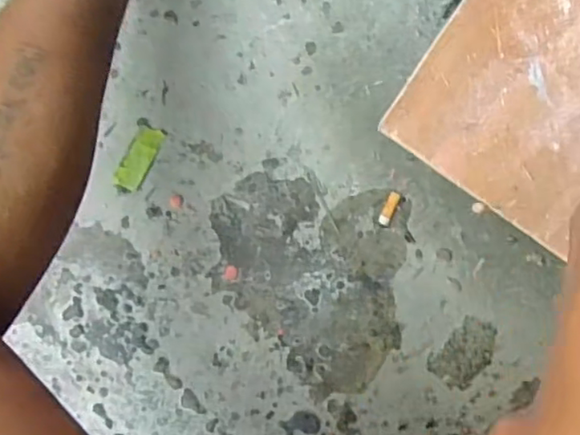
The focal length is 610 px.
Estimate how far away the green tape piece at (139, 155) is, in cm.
59.0
